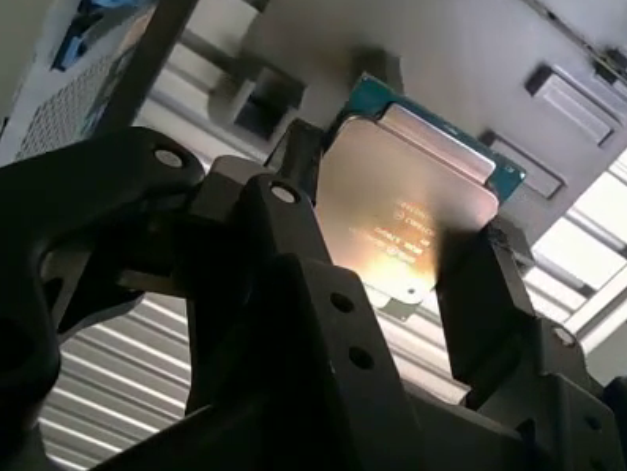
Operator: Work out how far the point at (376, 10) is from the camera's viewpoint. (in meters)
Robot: I'd say 0.325 meters.
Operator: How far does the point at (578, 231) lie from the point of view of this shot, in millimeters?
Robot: That's 397 millimeters.
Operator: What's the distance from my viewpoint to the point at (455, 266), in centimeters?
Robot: It's about 14.6 centimeters away.
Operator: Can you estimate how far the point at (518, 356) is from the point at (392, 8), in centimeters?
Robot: My estimate is 25.3 centimeters.
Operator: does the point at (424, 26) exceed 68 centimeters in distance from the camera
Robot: No
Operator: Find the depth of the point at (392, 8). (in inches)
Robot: The point at (392, 8) sits about 12.7 inches away.
